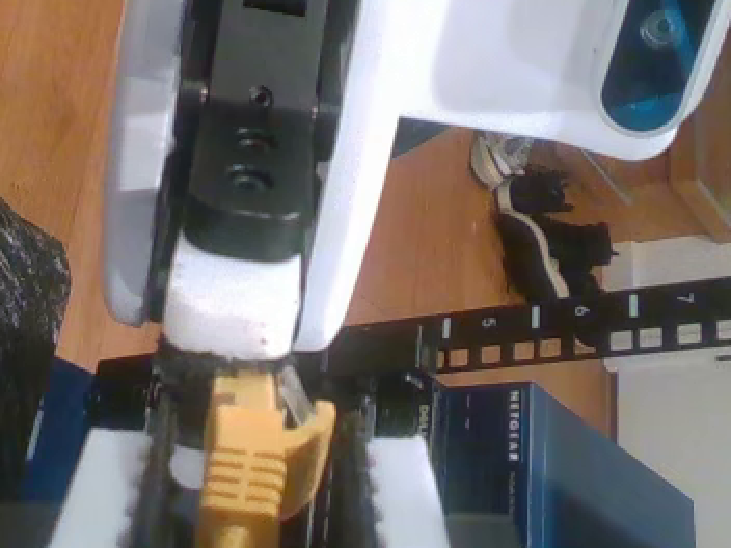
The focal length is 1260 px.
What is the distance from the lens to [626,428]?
3460 mm

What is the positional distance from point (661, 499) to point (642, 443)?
281.0 cm

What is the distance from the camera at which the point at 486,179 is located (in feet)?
10.713

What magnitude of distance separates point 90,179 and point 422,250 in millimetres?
1099

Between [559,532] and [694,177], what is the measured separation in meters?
2.949

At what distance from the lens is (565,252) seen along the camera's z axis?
138.65 inches

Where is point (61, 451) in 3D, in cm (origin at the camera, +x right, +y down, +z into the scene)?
(-16.3, 9.5, 67.7)

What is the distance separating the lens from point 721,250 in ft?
12.316

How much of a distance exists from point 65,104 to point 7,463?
1367 millimetres

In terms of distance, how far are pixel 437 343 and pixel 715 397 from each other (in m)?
2.915

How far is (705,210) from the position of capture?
3520 mm

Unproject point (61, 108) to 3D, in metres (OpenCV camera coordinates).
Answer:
(-0.458, -0.248, 1.871)

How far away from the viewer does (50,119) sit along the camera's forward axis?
185.0cm

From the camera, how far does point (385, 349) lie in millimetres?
596

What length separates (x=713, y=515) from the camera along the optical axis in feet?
10.573

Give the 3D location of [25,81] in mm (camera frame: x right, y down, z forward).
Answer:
(-496, -280, 1809)

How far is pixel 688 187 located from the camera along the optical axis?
11.220 ft

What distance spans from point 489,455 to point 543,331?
2.44 inches
